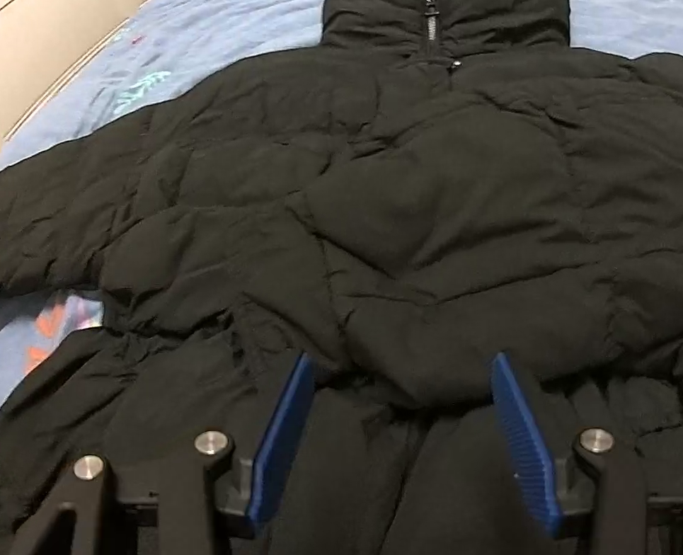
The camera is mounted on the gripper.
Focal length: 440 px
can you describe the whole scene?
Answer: a dark quilted jacket is spread out over a light blue fabric with colourful prints, its zipped collar at the top of the view. two black gripper fingers with blue ridged pads reach in from the bottom, open and apart. a plain pale surface shows in the top left corner.
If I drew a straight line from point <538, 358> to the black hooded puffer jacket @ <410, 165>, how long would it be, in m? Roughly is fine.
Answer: 0.12
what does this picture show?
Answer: a dark puffer jacket laid out on a light blue patterned cloth, with two blue-padded gripper fingers in front of it.
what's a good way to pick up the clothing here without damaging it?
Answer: pinch a fold of the fabric gently and lift slowly, keeping clear of the zipper so it doesn't snag.
